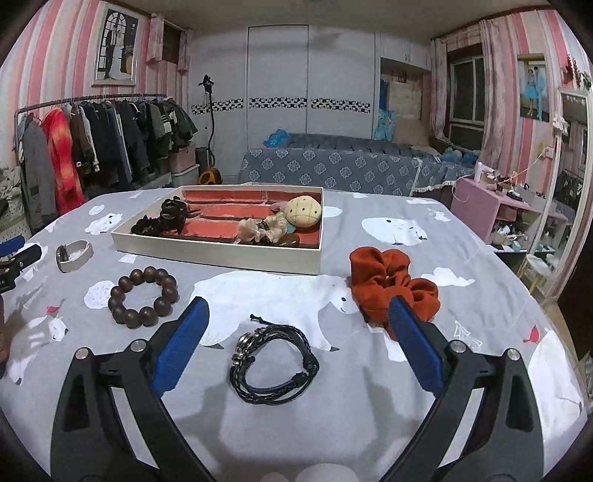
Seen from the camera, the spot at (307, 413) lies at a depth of 12.0 cm.
